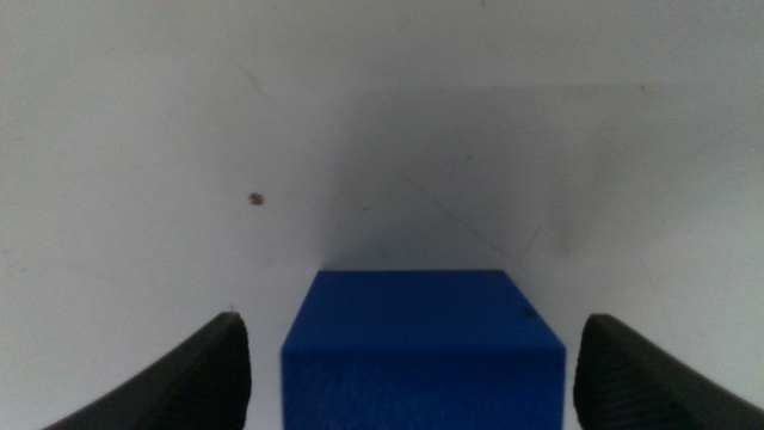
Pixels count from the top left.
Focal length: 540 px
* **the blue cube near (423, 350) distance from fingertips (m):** 0.010
